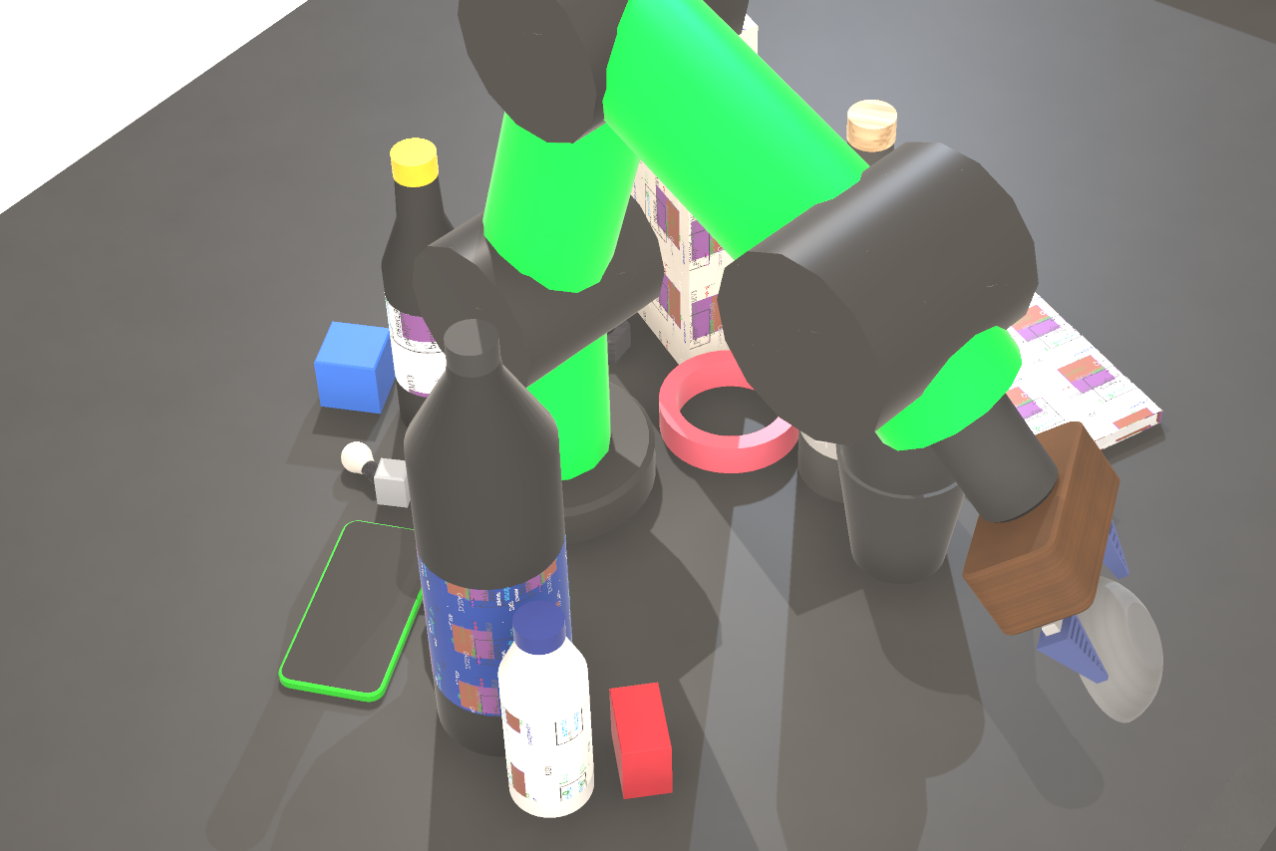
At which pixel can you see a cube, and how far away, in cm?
(355, 368), 166.3 cm

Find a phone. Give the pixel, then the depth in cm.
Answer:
[357,615], 154.4 cm

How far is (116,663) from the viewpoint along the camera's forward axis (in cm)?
153.1

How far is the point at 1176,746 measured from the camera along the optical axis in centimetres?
146.2

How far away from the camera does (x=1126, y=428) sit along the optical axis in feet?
5.424

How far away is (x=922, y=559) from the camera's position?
5.070 feet

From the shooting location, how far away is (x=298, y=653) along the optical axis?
152.2 centimetres

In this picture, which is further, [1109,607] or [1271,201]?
[1271,201]

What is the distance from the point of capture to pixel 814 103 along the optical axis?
6.383ft

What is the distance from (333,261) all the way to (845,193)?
0.725m

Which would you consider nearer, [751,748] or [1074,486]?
[1074,486]

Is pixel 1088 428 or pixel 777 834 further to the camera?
pixel 1088 428

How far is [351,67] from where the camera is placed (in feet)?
6.551

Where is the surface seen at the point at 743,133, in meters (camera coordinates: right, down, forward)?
(0.054, -0.149, 1.205)

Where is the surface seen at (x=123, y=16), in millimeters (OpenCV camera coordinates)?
(-729, -580, 3352)

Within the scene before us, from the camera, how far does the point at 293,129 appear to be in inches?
76.24

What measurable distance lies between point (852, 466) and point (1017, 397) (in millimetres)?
175

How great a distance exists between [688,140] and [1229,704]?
542 millimetres

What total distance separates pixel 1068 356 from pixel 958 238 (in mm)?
570
